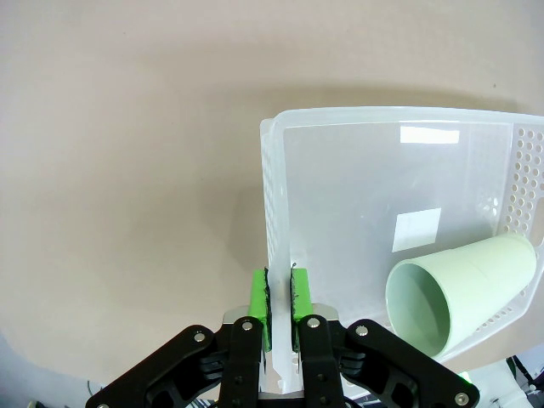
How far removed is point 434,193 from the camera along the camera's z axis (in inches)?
9.27

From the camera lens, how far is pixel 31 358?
357mm

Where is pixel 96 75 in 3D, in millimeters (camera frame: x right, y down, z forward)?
(-151, -115, 218)

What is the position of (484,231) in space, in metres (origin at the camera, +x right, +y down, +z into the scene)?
(0.219, 0.024, 0.265)

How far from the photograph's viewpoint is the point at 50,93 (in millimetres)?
220

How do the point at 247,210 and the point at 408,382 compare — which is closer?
the point at 408,382

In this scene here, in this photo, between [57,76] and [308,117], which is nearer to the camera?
[308,117]

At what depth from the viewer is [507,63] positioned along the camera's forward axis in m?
0.22

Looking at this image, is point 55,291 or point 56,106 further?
point 55,291

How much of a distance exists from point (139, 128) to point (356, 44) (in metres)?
0.19

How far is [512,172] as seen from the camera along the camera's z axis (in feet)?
0.78

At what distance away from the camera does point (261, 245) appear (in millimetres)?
280

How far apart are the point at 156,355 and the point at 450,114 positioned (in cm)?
18.6

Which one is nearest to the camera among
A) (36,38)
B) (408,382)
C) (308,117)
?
(408,382)

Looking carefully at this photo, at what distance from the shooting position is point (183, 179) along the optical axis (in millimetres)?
255

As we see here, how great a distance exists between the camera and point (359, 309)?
26.9 centimetres

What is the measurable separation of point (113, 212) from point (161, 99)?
0.12 m

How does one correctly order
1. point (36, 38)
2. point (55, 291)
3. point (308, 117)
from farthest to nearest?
point (55, 291) > point (36, 38) > point (308, 117)

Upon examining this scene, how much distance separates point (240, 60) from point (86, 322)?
34.6 centimetres

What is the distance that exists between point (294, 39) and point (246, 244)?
0.595 feet

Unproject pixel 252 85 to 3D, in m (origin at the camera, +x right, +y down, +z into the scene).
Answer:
(-0.015, -0.096, 0.228)

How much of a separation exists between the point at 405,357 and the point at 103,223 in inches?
11.01

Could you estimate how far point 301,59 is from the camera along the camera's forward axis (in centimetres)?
22.1
